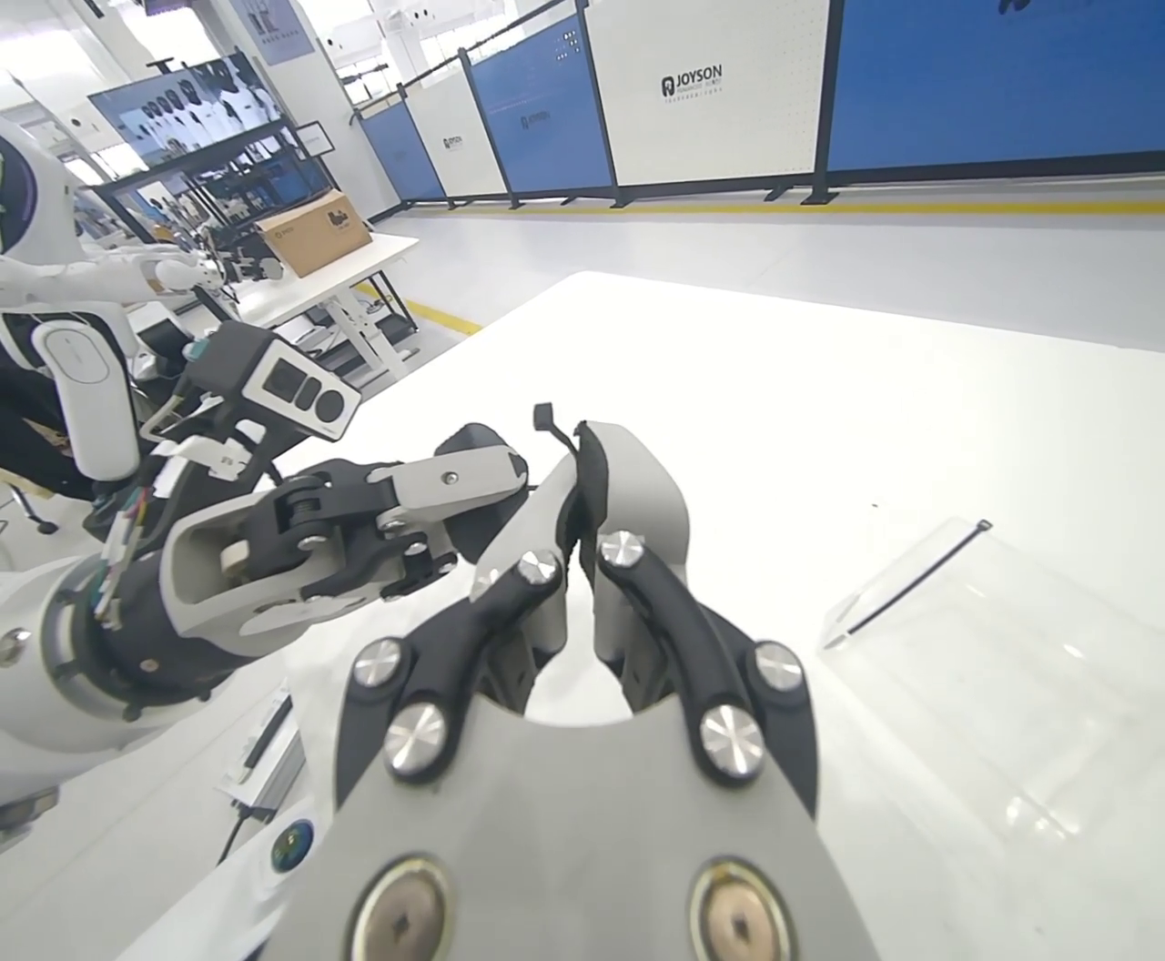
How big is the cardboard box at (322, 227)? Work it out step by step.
Physical span ~ 29.3 cm
Edges: (275, 251), (355, 211)
Span in pixels = sqrt((355 - 275)**2 + (251 - 211)**2) = 89 px
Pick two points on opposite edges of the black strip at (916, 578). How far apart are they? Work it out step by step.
Physical span ~ 11.3 cm
Edges: (828, 649), (989, 521)
Span in pixels = sqrt((989 - 828)**2 + (649 - 521)**2) = 206 px
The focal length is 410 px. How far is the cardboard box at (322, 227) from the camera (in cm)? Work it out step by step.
Depth = focal length * physical span / span in pixels = 410 * 29.3 / 89 = 135.0 cm
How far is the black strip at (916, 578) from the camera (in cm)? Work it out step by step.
Depth = focal length * physical span / span in pixels = 410 * 11.3 / 206 = 22.5 cm
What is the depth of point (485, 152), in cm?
328.6
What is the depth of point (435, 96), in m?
3.218
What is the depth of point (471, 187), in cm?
368.4
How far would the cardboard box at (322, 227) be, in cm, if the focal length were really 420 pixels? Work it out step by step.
Depth = focal length * physical span / span in pixels = 420 * 29.3 / 89 = 138.3 cm
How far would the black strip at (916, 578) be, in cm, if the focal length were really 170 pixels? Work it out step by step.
Depth = focal length * physical span / span in pixels = 170 * 11.3 / 206 = 9.3 cm
